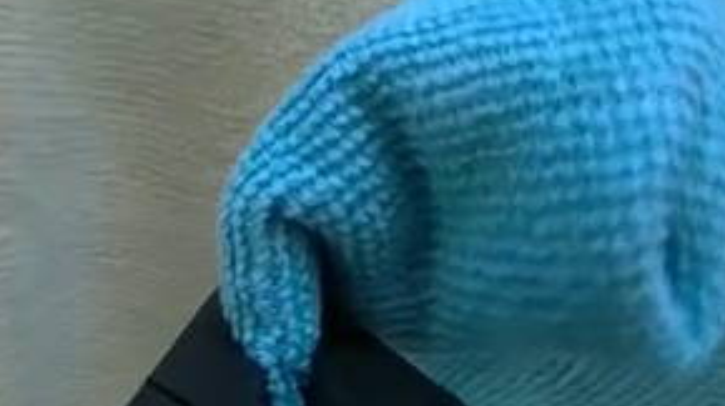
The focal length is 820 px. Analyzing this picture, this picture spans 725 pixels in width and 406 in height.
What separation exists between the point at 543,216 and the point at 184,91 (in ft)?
0.237

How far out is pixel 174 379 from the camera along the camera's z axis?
7.4cm

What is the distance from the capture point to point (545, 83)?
0.307ft

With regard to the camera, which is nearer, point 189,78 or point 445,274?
point 445,274

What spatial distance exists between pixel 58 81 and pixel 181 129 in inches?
0.92

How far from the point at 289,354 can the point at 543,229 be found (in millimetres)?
32

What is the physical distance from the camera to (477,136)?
0.094m

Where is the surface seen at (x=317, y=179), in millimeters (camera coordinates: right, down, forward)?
(-5, -3, 89)

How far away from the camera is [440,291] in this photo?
10.1cm

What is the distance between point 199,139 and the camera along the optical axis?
0.472 ft

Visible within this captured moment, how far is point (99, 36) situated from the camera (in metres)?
0.136

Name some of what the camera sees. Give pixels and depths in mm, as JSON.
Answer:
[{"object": "teal towel", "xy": [598, 201], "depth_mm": 93}]

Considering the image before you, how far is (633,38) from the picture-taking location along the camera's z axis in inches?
3.80

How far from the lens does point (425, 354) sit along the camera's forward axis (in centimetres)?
10.7

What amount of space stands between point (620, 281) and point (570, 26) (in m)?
0.029

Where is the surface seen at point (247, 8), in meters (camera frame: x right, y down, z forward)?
(-0.020, -0.033, 0.138)

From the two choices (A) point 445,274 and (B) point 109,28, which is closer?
(A) point 445,274

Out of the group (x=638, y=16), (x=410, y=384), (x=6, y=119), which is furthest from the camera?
(x=6, y=119)
